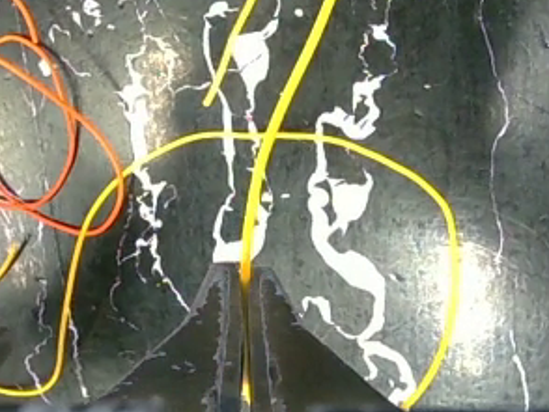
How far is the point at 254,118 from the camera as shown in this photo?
0.263 meters

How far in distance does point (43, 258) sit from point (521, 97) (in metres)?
0.194

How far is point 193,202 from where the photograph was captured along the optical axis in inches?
10.94

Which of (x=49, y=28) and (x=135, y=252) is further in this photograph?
(x=135, y=252)

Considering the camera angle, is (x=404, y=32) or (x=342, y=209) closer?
(x=404, y=32)

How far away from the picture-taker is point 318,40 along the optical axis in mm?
249

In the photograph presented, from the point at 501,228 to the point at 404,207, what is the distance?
0.034 m

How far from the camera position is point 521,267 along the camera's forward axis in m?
0.259

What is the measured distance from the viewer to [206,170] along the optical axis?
27.3 cm

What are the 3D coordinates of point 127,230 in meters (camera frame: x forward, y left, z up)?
(0.287, 0.058, -0.009)

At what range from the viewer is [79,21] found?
0.266 meters

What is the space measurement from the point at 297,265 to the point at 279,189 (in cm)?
3.0

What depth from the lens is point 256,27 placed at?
25.3cm

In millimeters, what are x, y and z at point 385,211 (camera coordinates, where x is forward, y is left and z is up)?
(263, -39, -2)

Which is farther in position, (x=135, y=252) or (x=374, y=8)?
(x=135, y=252)

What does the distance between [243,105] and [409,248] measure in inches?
3.11

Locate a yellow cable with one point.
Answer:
[307,56]

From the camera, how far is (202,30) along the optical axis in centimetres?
25.7
